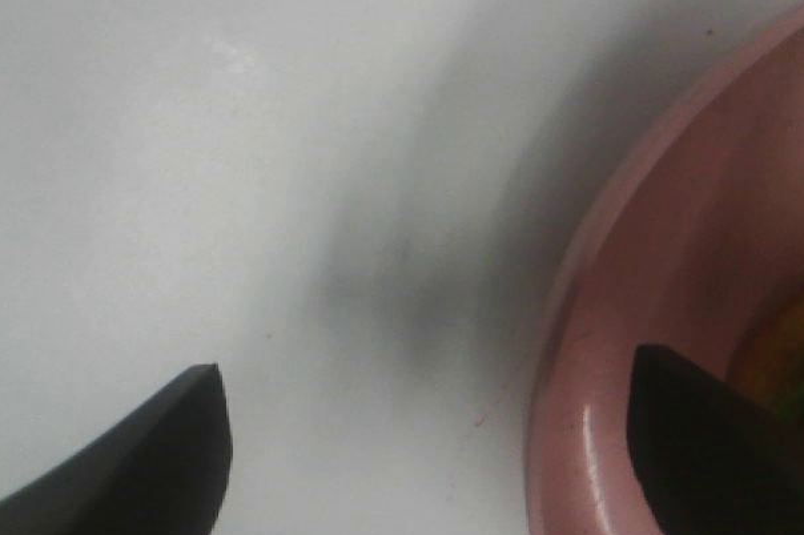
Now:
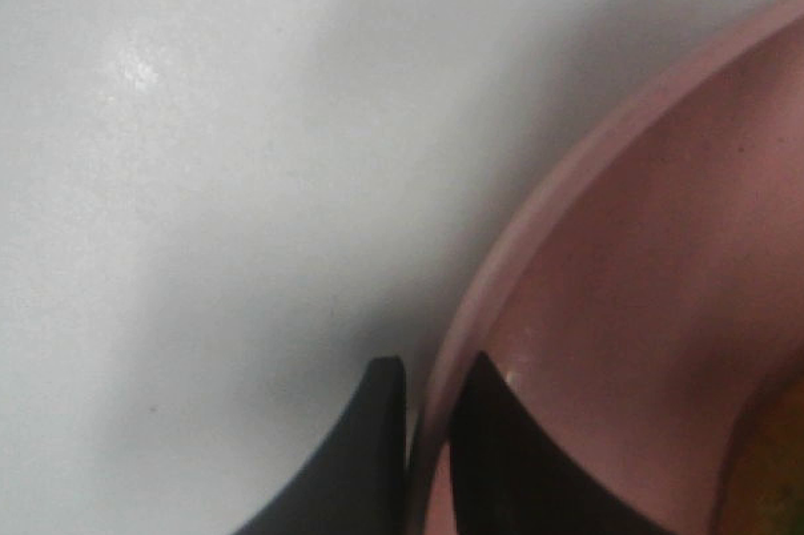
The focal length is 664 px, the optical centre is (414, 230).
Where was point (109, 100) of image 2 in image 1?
[230, 98]
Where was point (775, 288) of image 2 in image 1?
[759, 220]
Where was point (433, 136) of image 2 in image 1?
[471, 111]
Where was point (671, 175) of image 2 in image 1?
[663, 131]
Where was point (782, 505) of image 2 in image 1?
[775, 397]
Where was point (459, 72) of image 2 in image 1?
[489, 60]
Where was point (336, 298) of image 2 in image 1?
[402, 243]
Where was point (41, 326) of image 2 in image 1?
[183, 272]
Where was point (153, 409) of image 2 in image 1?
[266, 336]
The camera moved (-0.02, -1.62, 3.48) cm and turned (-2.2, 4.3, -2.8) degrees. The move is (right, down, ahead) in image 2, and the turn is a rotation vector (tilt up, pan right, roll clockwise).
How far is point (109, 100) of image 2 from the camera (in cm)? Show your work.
In image 1: (230, 98)
Lens distortion: small
Corrected for the turn = (230, 98) rotated by (2.2, -4.3, 2.8) degrees = (181, 57)
Shift in x = 181 − 109 = 72 px
Pixels from centre = 181 − 414 = -233 px
Depth = (focal length × move right − pixels from centre × move ahead) ÷ shift = (664 × (-0.02) − (-233) × 3.48) ÷ 72 = (-13.28 − (-810.84)) ÷ 72 = 797.56 ÷ 72 = 11.1 cm
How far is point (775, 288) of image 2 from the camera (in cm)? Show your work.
In image 1: (759, 220)
Lens distortion: small
Corrected for the turn = (759, 220) rotated by (2.2, -4.3, 2.8) degrees = (699, 210)
Shift in y = 210 − 288 = -78 px
Pixels from centre = 210 − 230 = -20 px
Depth = (focal length × move down − pixels from centre × move ahead) ÷ shift = (664 × (-1.62) − (-20) × 3.48) ÷ (-78) = (-1075.68 − (-69.6)) ÷ (-78) = -1006.08 ÷ (-78) = 12.9 cm
